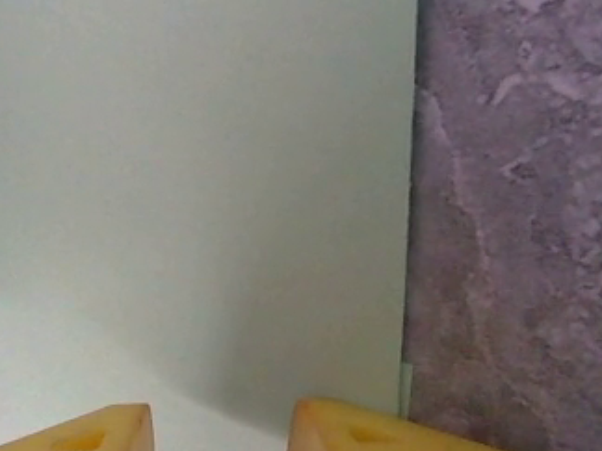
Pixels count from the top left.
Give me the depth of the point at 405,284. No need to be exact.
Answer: 8 cm
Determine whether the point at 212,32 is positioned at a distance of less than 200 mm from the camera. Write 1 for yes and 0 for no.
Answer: 1
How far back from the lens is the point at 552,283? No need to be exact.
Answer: 7 cm
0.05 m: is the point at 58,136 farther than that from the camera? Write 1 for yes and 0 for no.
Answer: 1
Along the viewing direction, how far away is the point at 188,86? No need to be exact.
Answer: 9 cm
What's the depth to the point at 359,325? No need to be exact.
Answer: 9 cm
